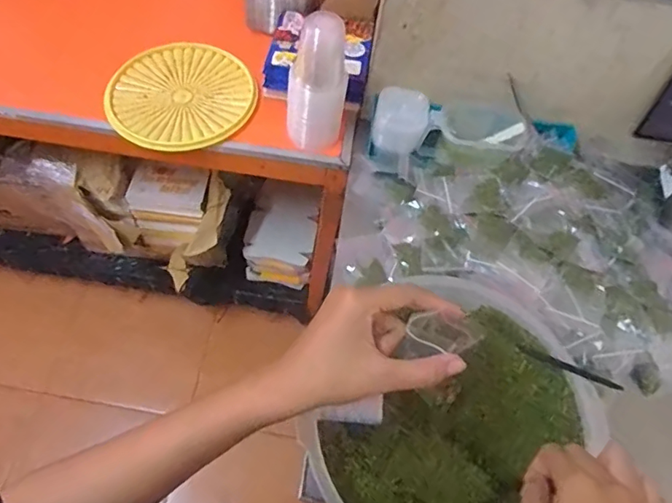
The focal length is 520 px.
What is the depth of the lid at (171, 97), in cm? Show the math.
Edge pixels: (102, 99), (258, 99)
Physical size ≈ 27.9 cm
Size in pixels = 258 - 102 = 156 px
Depth = focal length · physical size / size in pixels = 520 · 27.9 / 156 = 93.0 cm
